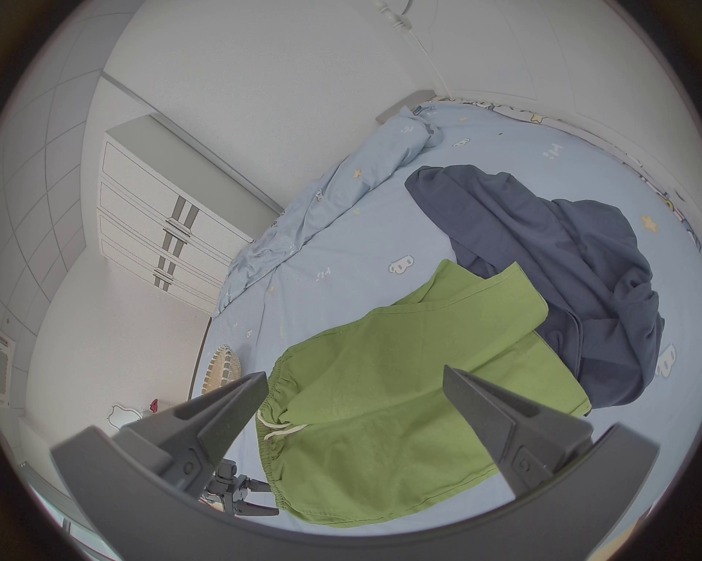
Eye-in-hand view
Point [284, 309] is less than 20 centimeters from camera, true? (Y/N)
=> N
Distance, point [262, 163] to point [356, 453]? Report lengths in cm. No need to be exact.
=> About 184 centimeters
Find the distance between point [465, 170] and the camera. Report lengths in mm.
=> About 301 millimeters
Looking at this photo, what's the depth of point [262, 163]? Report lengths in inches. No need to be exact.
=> About 53 inches
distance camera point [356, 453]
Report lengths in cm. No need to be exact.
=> About 22 centimeters
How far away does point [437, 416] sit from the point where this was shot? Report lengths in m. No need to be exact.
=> About 0.19 meters
